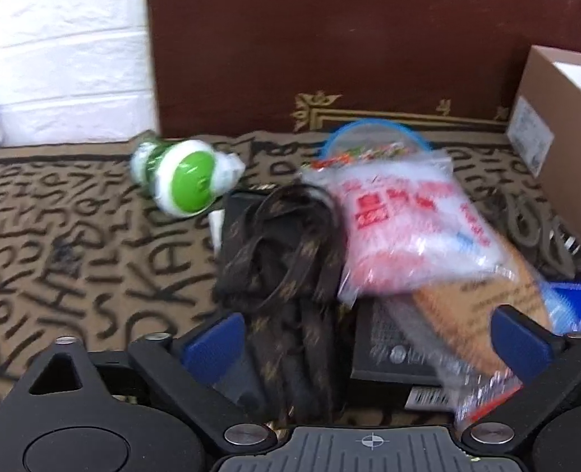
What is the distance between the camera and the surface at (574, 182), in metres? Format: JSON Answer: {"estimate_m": 0.307}
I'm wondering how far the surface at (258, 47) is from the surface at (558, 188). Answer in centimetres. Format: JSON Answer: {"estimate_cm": 32.5}
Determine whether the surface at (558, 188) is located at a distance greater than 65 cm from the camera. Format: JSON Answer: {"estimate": false}
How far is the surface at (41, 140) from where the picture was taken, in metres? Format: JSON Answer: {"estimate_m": 0.464}
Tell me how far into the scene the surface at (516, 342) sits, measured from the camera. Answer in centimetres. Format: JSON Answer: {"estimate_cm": 10.7}
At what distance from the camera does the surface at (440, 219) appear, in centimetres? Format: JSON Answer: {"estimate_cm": 22.4}
